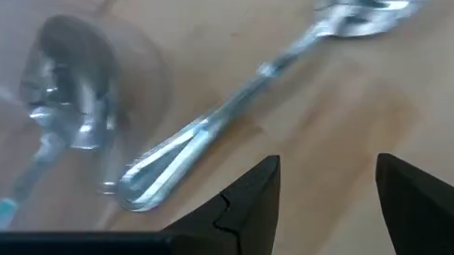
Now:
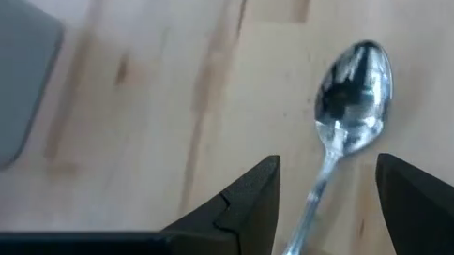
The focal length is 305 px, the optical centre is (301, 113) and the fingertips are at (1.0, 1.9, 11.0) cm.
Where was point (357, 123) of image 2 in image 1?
[375, 3]
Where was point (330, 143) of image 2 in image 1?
[325, 14]
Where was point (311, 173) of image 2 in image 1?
[281, 42]
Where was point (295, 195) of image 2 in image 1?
[250, 59]
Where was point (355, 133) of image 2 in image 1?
[364, 14]
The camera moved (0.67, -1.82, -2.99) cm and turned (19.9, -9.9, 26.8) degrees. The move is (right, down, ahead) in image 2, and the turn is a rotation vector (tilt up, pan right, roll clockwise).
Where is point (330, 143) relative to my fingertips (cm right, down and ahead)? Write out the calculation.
In image 1: (325, 14)
Lens distortion: small
Without the rotation = (325, 14) rotated by (-19.9, 9.9, -26.8) degrees = (353, 107)
Disparity in y = 107 − 143 = -36 px
Pixels from centre = 107 − 113 = -6 px
Depth = (focal length × move down − pixels from centre × move ahead) ÷ disparity = (305 × (-1.82) − (-6) × (-2.99)) ÷ (-36) = (-555.1 − 17.94) ÷ (-36) = -573.04 ÷ (-36) = 15.9 cm
Right of the camera = (x − centre x) × depth ÷ focal length = (330 − 301) × 15.9 ÷ 305 = 1.5 cm
Down from the camera = (y − centre y) × depth ÷ focal length = (143 − 113) × 15.9 ÷ 305 = 1.6 cm
Offset = (right, down, depth) − fingertips = (1.5, 1.6, 15.9) − (1.0, 1.9, 11.0) = (0.5, -0.3, 4.9) cm
Would closing now pinch that exact spot? no
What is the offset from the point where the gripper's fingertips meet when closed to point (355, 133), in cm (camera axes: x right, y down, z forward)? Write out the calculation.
In image 1: (364, 14)
Lens distortion: small
Without the rotation = (364, 14) rotated by (-19.9, 9.9, -26.8) degrees = (387, 89)
Disparity in y = 89 − 133 = -44 px
Pixels from centre = 89 − 113 = -24 px
Depth = (focal length × move down − pixels from centre × move ahead) ÷ disparity = (305 × (-1.82) − (-24) × (-2.99)) ÷ (-44) = (-555.1 − 71.76) ÷ (-44) = -626.86 ÷ (-44) = 14.2 cm
Right of the camera = (x − centre x) × depth ÷ focal length = (355 − 301) × 14.2 ÷ 305 = 2.5 cm
Down from the camera = (y − centre y) × depth ÷ focal length = (133 − 113) × 14.2 ÷ 305 = 0.9 cm
Offset = (right, down, depth) − fingertips = (2.5, 0.9, 14.2) − (1.0, 1.9, 11.0) = (1.5, -1.0, 3.2) cm
Would closing now pinch that exact spot? no
